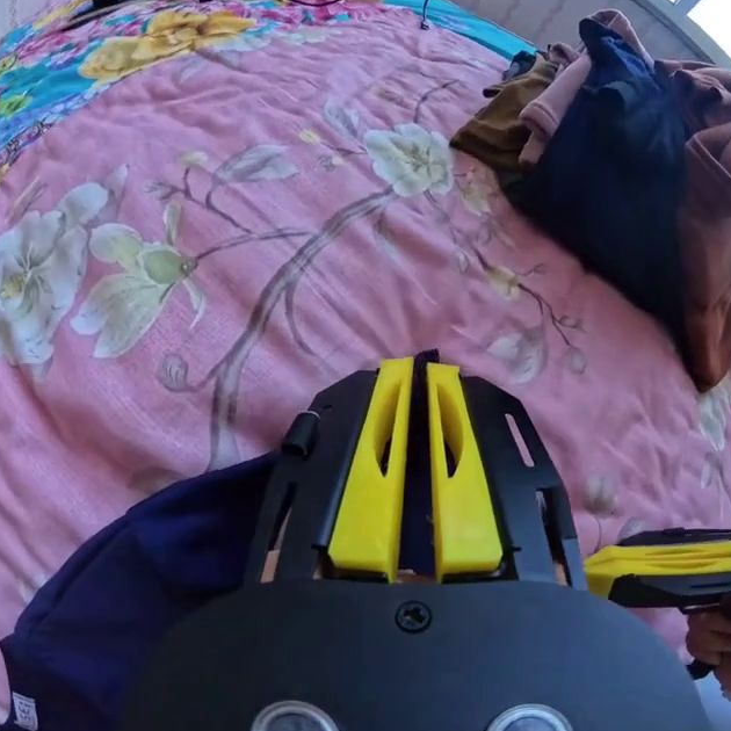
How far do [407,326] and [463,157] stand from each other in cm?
19.0

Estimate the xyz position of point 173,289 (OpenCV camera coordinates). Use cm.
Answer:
(-10.1, -3.8, 15.4)

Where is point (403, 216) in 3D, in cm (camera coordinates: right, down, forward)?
(2.3, -10.1, 20.8)

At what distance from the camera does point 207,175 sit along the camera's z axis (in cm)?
17.8

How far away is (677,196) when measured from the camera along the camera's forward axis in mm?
167

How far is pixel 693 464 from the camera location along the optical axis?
0.206 m

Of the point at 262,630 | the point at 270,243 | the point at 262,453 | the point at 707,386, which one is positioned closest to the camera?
the point at 262,630

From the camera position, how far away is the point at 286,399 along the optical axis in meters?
0.154

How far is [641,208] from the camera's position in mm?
192

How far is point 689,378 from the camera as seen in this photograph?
0.245 metres

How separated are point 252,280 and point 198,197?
70mm

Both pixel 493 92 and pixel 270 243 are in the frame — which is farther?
pixel 493 92

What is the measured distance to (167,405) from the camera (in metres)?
0.138

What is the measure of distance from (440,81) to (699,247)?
338 mm

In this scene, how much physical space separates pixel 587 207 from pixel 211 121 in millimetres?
315

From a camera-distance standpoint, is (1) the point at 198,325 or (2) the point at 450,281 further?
(2) the point at 450,281

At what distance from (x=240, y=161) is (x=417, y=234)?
13.1 centimetres

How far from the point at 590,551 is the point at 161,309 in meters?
0.293

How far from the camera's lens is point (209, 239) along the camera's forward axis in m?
0.166

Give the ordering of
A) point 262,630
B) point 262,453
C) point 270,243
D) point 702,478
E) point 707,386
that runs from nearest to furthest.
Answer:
point 262,630
point 262,453
point 270,243
point 702,478
point 707,386

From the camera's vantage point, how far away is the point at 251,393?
0.493 feet

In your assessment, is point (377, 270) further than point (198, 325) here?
Yes

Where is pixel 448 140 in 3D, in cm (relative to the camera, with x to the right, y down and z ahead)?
(6.9, -21.0, 25.5)
